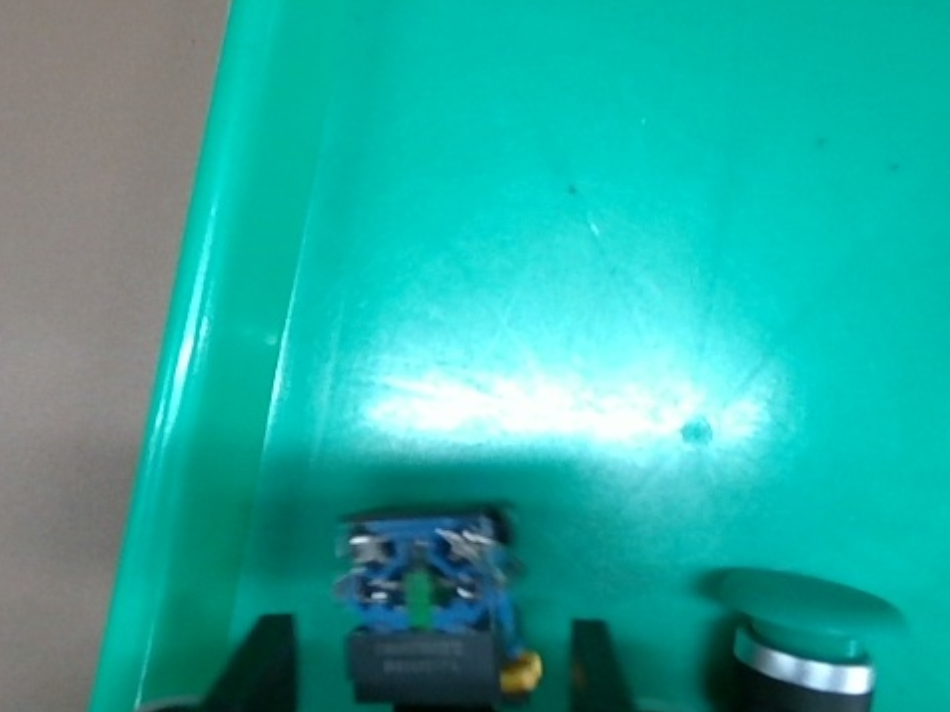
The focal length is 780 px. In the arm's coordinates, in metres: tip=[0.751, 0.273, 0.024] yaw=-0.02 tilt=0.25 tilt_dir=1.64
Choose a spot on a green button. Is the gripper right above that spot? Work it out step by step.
Green button: at (426, 595)
Where the gripper would land: (437, 659)
Offset right in the picture ≈ -0.001 m
Offset up in the picture ≈ 0.015 m
Picture right, in the arm's axes = (cos(yaw), sin(yaw)) = (cos(-0.02), sin(-0.02)) = (1.000, -0.020)
Picture up, in the arm's axes = (-sin(yaw), cos(yaw)) = (0.020, 1.000)
Move = offset right · picture right + offset up · picture up = -0.001 · (1.000, -0.020) + 0.015 · (0.020, 1.000) = (-0.001, 0.015) m
New position = tip + move = (0.751, 0.273) + (-0.001, 0.015) = (0.750, 0.288) m
Distance to move = √((-0.001)² + 0.015²) = 0.015 m
Lined up (within 0.02 m)? 0.015 < 0.02, so yes
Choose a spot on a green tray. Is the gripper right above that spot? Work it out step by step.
Green tray: at (503, 196)
Where the gripper would land: (437, 659)
Offset right in the picture ≈ 0.016 m
Offset up in the picture ≈ 0.110 m
Picture right, in the arm's axes = (cos(yaw), sin(yaw)) = (cos(-0.02), sin(-0.02)) = (1.000, -0.020)
Picture up, in the arm's axes = (-sin(yaw), cos(yaw)) = (0.020, 1.000)
Move = offset right · picture right + offset up · picture up = 0.016 · (1.000, -0.020) + 0.110 · (0.020, 1.000) = (0.018, 0.110) m
New position = tip + move = (0.751, 0.273) + (0.018, 0.110) = (0.769, 0.383) m
Distance to move = √(0.018² + 0.110²) = 0.111 m
Lined up (within 0.02 m)? 0.111 ≥ 0.02, so no
